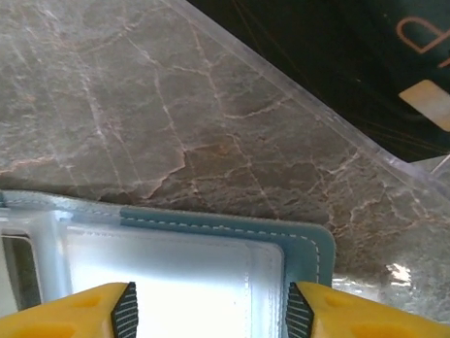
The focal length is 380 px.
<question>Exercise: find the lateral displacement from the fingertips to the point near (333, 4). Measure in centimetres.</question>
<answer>right 2cm</answer>
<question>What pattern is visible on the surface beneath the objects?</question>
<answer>The surface has a marbled pattern with irregular, lighter veins.</answer>
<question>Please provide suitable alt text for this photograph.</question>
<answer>A gripper with yellow fingers is positioned over a stitched, blue-edged item with a clear covering, with a dark item nearby on a stone-like surface.</answer>
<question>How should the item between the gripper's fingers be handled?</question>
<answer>It should be grasped gently by its edges so that its clear covering is not creased or scratched.</answer>
